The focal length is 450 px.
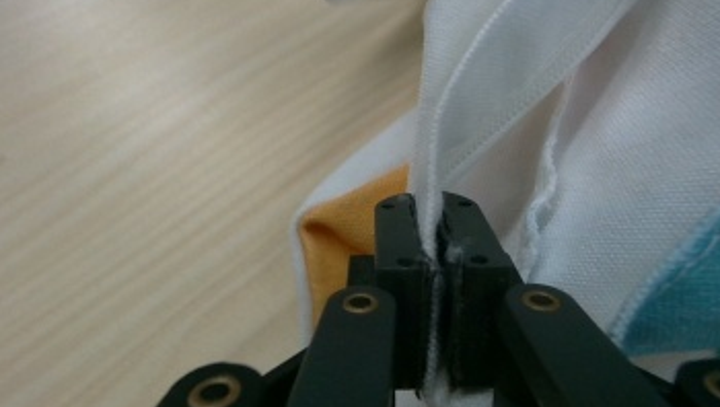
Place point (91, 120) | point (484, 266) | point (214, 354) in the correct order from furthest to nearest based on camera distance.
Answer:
point (91, 120)
point (214, 354)
point (484, 266)

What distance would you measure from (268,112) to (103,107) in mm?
88

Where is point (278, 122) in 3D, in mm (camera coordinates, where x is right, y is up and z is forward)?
(-37, 37, 207)

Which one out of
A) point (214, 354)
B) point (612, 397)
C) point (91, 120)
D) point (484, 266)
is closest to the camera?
point (612, 397)

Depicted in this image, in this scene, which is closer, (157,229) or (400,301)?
(400,301)

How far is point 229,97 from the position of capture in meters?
0.221

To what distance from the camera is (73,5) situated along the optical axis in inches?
11.31

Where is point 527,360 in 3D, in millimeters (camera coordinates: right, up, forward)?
(23, -21, 60)

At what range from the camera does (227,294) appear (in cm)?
16.7

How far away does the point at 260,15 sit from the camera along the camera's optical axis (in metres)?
0.252

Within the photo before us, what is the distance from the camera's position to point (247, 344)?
156mm

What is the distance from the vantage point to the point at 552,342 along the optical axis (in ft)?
0.194

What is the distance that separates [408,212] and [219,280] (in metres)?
0.096

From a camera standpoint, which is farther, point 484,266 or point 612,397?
point 484,266

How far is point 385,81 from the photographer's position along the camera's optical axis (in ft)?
0.688

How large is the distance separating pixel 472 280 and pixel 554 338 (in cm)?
1.9

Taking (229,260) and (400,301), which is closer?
(400,301)

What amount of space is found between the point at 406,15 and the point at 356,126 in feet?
0.257

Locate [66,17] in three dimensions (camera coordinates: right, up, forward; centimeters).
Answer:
(-17.8, 11.4, 28.1)

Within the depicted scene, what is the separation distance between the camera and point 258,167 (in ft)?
0.640

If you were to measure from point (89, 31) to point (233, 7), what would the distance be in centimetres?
8.7

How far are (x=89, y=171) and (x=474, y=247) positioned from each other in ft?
0.636

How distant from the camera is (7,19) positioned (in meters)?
0.290
